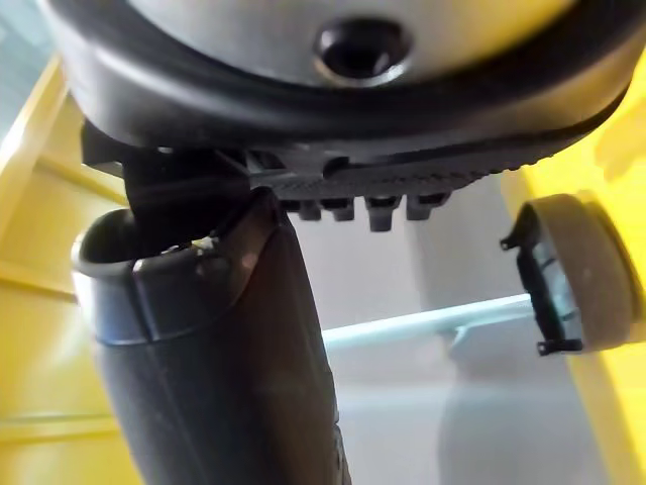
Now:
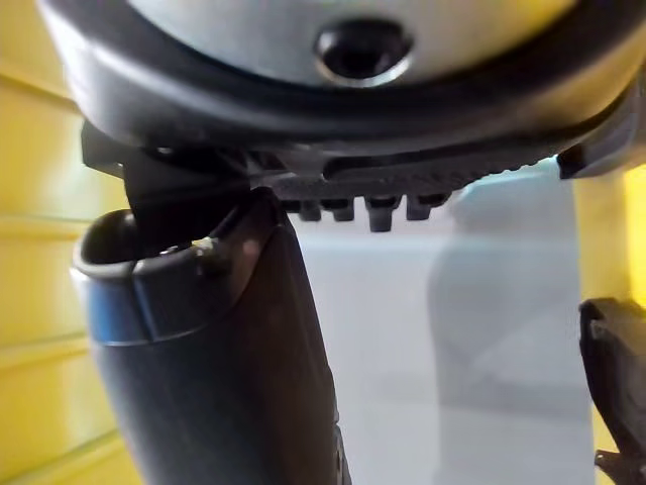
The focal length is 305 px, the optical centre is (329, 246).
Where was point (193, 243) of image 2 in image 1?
on the gripper
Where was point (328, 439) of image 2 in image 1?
on the gripper
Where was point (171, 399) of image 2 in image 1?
on the gripper
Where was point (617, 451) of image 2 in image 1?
out of view
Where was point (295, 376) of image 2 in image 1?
on the gripper
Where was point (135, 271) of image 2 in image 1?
on the gripper
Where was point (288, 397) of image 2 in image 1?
on the gripper
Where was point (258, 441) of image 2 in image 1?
on the gripper
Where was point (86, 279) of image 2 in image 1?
on the gripper
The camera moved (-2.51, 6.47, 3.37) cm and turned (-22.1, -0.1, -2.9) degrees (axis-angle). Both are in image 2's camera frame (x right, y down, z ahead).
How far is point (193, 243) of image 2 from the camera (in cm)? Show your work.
Same point in image 1: it moves with the camera, so can't triangulate
Depth: about 5.3 cm
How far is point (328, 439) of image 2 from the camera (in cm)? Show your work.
Same point in image 1: it moves with the camera, so can't triangulate
Depth: about 7.3 cm
